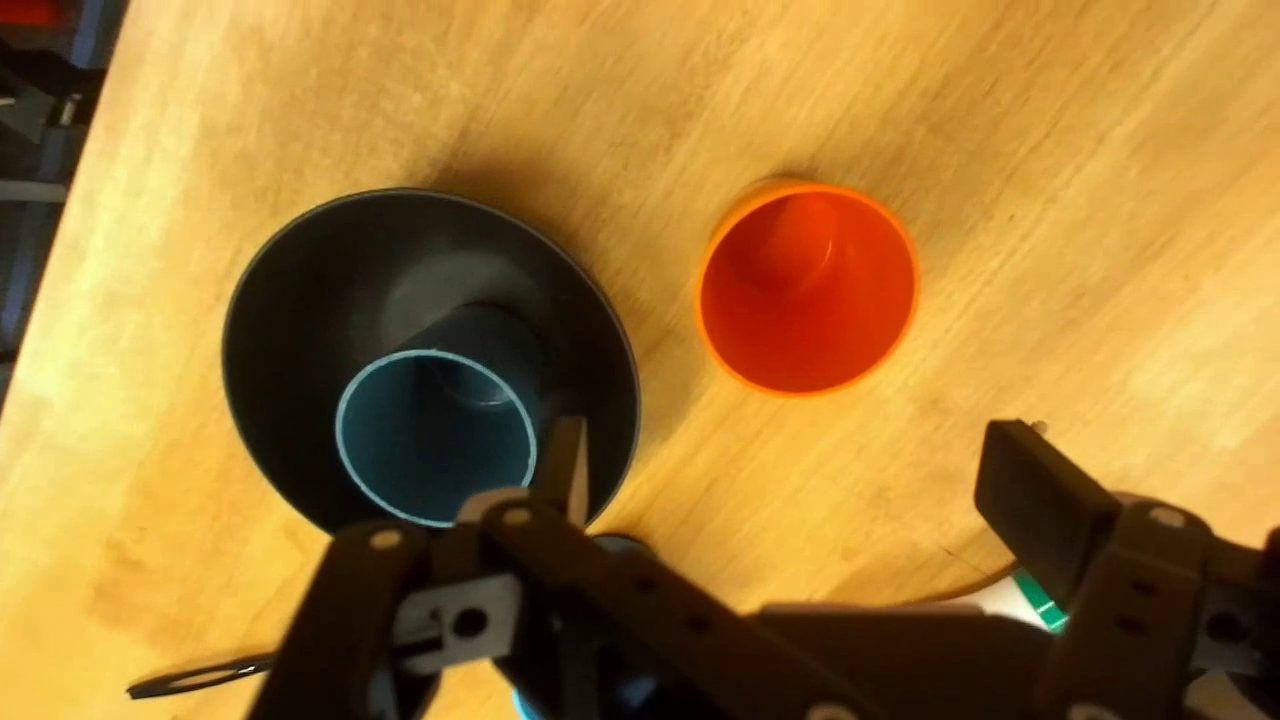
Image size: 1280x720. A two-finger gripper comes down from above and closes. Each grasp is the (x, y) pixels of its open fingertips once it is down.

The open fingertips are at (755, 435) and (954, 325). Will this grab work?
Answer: No

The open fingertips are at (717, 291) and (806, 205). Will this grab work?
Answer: No

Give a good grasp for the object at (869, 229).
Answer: [[691, 325], [905, 214]]

